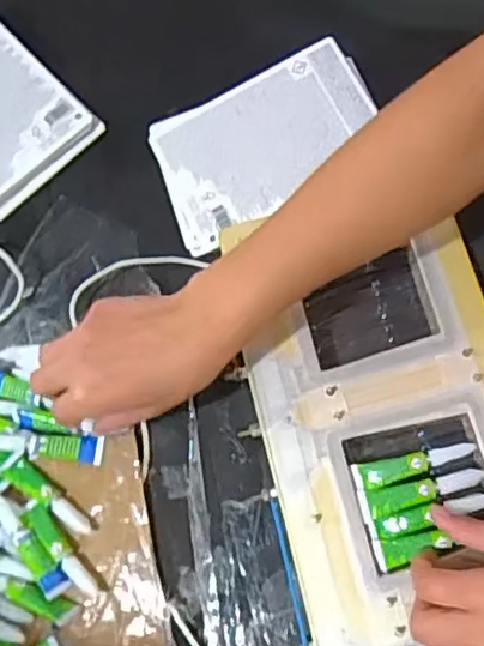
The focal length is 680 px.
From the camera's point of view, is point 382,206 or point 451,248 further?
point 451,248

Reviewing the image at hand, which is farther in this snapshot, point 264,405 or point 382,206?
point 264,405

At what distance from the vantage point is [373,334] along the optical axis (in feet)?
1.547

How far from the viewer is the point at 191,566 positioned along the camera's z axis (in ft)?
1.555

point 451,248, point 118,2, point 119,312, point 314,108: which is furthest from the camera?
point 118,2

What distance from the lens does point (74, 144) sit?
1.864ft

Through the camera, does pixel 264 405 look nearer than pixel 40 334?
Yes

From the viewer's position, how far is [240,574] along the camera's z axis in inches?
18.47

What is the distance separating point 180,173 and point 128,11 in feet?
0.629

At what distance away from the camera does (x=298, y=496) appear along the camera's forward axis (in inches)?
17.34

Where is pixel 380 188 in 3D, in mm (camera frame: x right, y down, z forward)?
(79, -76, 377)

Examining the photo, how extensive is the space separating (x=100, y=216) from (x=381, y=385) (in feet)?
0.861

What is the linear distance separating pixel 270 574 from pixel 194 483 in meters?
0.081

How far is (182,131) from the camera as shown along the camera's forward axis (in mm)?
550

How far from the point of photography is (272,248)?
0.390m

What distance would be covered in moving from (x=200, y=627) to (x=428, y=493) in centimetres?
17.7

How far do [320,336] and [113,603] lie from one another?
0.740 ft

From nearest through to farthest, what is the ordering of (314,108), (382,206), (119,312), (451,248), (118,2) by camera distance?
(382,206), (119,312), (451,248), (314,108), (118,2)

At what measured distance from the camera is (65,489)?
0.492 m

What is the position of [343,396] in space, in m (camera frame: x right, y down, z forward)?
(0.068, 0.049, 0.450)

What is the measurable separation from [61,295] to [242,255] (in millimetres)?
197

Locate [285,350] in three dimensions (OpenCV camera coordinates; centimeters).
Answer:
(3.1, 1.9, 46.4)

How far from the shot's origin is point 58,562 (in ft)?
1.544
